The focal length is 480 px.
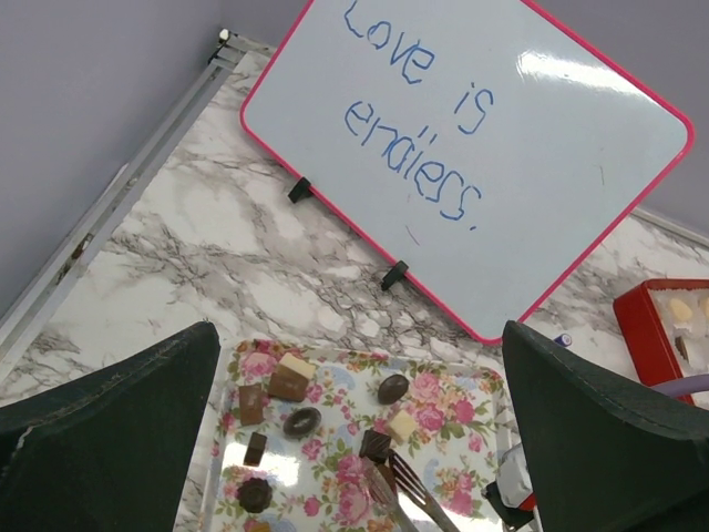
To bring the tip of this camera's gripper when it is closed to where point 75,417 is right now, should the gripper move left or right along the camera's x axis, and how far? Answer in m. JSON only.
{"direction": "left", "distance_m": 0.048}

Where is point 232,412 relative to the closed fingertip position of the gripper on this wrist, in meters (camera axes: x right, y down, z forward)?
(-0.116, 0.117, 0.306)

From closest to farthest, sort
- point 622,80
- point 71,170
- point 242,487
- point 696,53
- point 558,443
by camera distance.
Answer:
point 558,443, point 242,487, point 622,80, point 71,170, point 696,53

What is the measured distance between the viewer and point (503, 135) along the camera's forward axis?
0.493 metres

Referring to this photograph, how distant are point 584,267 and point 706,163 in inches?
9.32

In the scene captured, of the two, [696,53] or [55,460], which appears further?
[696,53]

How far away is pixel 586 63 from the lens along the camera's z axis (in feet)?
1.499

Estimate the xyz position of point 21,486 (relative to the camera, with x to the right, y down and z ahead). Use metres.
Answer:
(-0.047, 0.031, 0.070)

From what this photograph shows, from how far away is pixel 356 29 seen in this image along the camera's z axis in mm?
539

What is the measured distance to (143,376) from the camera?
0.103 metres

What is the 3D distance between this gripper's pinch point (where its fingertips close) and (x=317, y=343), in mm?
370

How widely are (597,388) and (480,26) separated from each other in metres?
0.493

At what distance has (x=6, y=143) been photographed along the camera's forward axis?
41.2cm

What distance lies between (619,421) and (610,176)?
45.2cm

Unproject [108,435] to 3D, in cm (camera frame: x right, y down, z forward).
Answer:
(-4.6, 3.1, 9.1)

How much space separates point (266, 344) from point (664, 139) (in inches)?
17.08

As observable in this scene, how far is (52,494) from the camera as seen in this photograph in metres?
0.076

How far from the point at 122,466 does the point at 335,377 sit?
406mm

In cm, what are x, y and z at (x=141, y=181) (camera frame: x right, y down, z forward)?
(-24.7, -9.8, 57.2)

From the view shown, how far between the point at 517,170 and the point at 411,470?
1.059 feet

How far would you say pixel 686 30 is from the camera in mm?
532

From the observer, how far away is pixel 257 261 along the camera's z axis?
0.543 m

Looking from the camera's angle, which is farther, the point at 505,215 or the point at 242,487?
the point at 505,215

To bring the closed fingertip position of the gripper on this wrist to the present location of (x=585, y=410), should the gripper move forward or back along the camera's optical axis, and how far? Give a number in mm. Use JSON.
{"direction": "back", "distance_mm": 61}

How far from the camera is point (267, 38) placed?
719mm

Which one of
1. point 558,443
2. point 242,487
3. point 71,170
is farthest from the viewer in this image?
point 71,170
